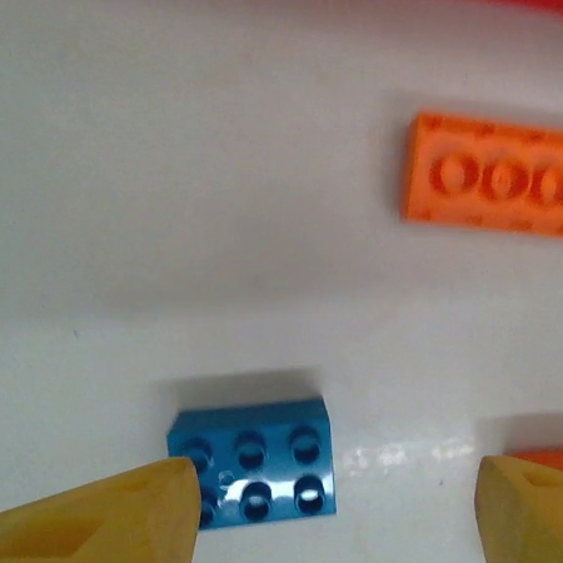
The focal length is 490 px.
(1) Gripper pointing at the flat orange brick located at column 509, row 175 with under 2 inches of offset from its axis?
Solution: No.
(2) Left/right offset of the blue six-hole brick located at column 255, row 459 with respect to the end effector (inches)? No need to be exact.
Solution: Left 1 inch.
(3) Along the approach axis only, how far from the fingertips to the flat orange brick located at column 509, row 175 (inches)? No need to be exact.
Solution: Around 3 inches.
